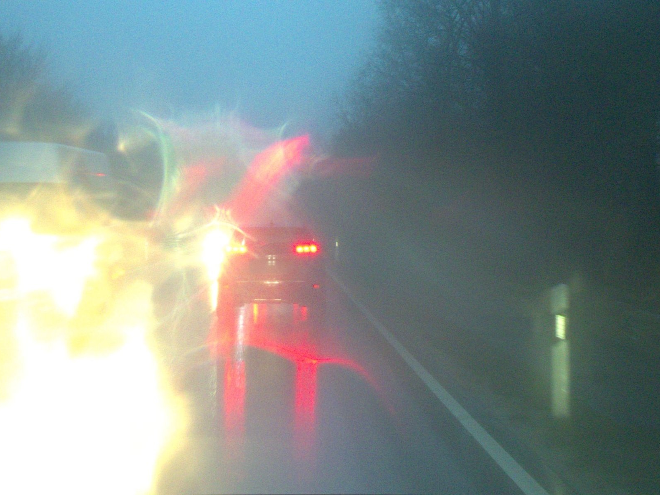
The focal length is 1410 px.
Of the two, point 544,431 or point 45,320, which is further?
point 45,320

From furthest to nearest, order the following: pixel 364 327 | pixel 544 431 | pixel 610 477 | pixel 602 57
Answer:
pixel 602 57, pixel 364 327, pixel 544 431, pixel 610 477

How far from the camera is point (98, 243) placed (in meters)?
17.7

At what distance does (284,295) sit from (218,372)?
151 cm

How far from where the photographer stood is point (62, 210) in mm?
18586

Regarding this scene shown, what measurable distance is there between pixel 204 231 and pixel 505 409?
9599 mm

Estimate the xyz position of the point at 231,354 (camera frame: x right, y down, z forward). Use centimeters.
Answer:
(-149, 161, 2126)

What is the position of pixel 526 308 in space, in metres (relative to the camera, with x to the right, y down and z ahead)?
(1.55, 0.48, 11.25)

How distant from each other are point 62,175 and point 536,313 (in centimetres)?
895

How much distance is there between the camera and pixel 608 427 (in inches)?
426

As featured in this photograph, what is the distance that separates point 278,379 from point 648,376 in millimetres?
10851

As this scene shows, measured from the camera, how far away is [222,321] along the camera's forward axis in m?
21.2

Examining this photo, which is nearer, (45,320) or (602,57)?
(45,320)

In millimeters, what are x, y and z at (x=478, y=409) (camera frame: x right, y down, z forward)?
(1215, 1316, 11573)

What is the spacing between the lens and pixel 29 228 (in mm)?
17301

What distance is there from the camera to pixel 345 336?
842 inches

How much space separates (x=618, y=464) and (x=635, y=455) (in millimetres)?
742

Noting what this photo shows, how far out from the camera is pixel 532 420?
1134 centimetres

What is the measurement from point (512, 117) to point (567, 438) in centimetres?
5167

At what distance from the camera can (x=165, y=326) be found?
2096 cm

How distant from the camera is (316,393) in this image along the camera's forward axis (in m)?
21.2

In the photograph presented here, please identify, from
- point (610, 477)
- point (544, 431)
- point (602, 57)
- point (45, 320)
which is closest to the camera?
point (610, 477)

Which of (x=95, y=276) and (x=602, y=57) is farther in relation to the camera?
(x=602, y=57)
